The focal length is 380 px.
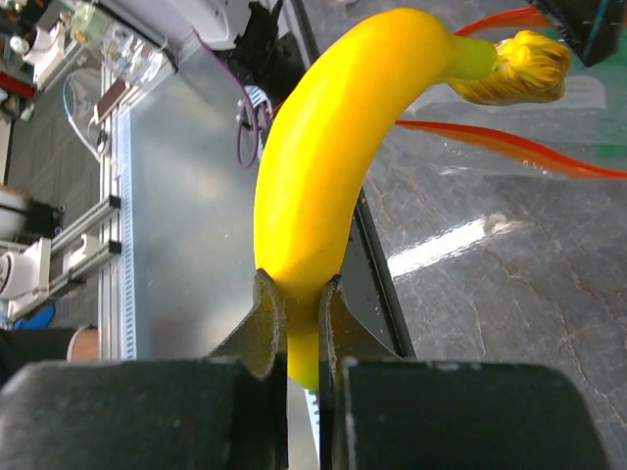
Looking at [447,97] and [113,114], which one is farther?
[113,114]

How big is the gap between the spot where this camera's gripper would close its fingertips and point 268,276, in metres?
0.02

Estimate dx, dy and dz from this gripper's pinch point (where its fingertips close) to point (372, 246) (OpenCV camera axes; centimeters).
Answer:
(7.6, -0.8, 31.6)

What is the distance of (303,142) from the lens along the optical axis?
11.7cm

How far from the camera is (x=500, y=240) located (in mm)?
385

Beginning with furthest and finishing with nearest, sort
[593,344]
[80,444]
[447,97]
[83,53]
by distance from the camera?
[83,53] → [447,97] → [593,344] → [80,444]

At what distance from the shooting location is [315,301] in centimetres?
12.9

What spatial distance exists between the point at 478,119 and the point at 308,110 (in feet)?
1.20

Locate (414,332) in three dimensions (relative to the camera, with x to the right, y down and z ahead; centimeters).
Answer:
(11.1, 10.4, 41.1)

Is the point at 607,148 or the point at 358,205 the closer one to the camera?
the point at 607,148

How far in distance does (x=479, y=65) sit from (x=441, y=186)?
287 millimetres

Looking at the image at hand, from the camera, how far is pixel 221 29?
0.45m

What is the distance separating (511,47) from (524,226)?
0.26 metres

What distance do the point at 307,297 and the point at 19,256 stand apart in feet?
3.35

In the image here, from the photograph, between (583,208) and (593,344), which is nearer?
(593,344)

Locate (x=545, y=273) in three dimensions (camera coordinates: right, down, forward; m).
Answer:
(0.219, 0.035, 0.355)

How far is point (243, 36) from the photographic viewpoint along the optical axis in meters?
0.47

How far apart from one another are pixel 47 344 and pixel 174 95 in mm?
594

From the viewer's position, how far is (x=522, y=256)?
370 millimetres

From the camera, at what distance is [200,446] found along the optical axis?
0.03 metres

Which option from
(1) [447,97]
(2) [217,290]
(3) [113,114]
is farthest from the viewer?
(3) [113,114]

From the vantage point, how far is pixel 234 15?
0.45 meters

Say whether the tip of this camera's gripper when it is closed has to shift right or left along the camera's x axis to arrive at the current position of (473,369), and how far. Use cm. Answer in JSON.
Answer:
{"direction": "right", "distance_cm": 1.6}

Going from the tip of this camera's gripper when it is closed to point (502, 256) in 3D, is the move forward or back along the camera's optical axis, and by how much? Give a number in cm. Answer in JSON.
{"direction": "forward", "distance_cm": 23.1}

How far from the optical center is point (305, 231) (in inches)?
4.77

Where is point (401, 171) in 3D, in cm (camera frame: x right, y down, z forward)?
(10.9, -7.8, 46.5)

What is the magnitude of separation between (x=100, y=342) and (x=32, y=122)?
4261mm
